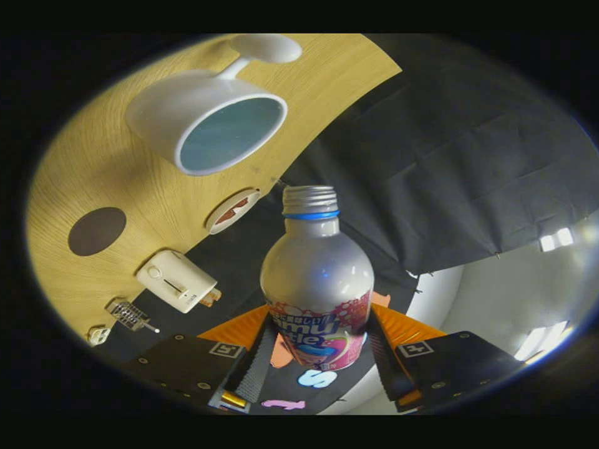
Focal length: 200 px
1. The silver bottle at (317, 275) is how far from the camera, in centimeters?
9.2 cm.
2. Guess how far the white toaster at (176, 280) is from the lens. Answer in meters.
0.405 m.
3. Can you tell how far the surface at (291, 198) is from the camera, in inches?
4.0 in.
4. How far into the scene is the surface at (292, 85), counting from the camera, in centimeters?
25.5 cm.
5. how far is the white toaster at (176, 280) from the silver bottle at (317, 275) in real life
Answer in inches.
17.8 in.
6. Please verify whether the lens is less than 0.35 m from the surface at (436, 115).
No.
